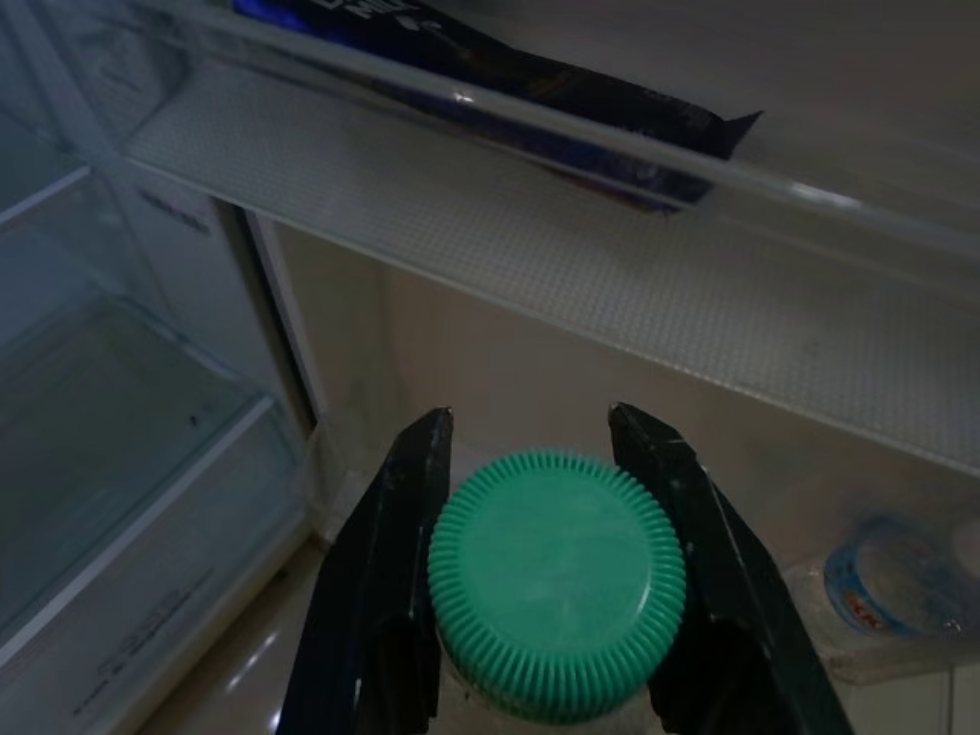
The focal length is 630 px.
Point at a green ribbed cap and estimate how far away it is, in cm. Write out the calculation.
Location: (556, 562)
Opposite edges: (431, 587), (683, 587)
Span in pixels = 683 − 431 = 252 px
True span ≈ 2.8 cm
Distance from the camera = focal length × true span / span in pixels = 630 × 2.8 / 252 = 7.0 cm
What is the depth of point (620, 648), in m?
0.064
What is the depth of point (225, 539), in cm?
67.6
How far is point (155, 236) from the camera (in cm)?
44.4
